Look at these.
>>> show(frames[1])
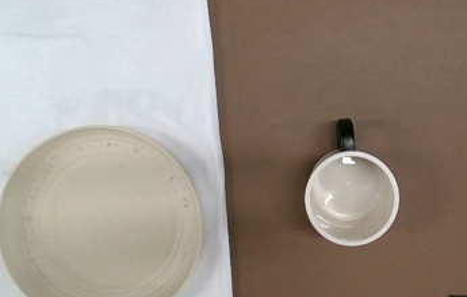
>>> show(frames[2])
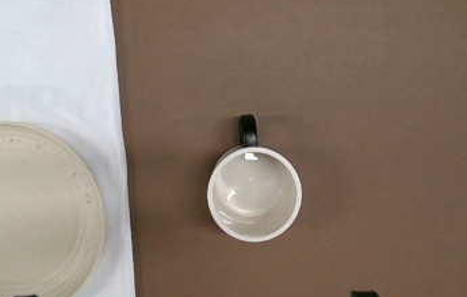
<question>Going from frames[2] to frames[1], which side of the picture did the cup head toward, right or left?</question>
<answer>right</answer>
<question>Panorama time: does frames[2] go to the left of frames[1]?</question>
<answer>no</answer>
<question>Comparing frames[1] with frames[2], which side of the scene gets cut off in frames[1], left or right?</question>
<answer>right</answer>
